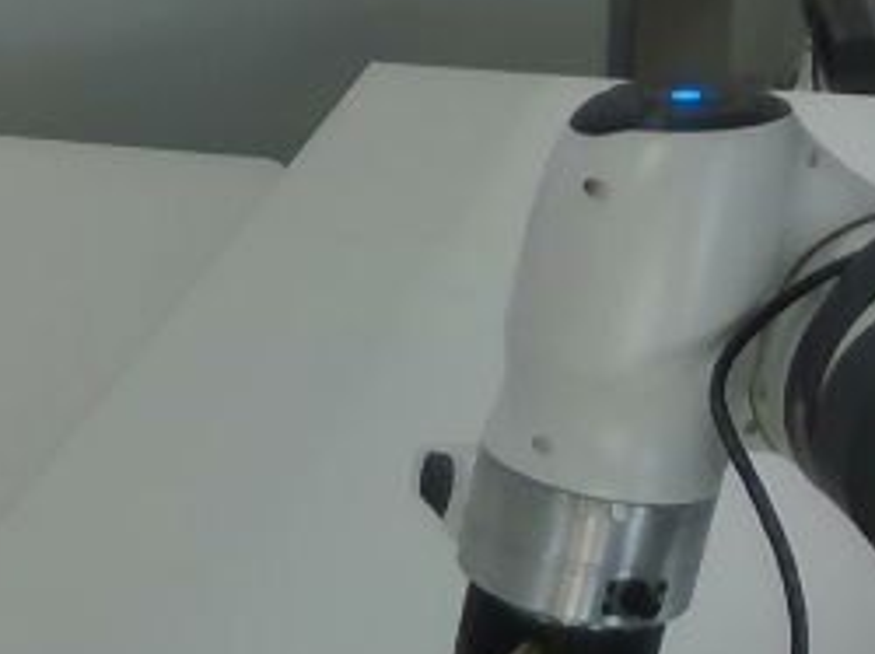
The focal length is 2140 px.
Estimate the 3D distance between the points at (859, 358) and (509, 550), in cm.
13.6
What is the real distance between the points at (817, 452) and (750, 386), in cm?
4.8
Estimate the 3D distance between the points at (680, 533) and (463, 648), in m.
0.094
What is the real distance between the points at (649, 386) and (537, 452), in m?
0.046
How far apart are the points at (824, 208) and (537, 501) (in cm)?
13.8
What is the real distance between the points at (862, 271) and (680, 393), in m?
0.071
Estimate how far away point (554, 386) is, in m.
0.721
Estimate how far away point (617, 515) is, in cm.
72.6
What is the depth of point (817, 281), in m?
0.717
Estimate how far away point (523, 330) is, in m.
0.725
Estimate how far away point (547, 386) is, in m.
0.723
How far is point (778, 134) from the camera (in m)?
0.690
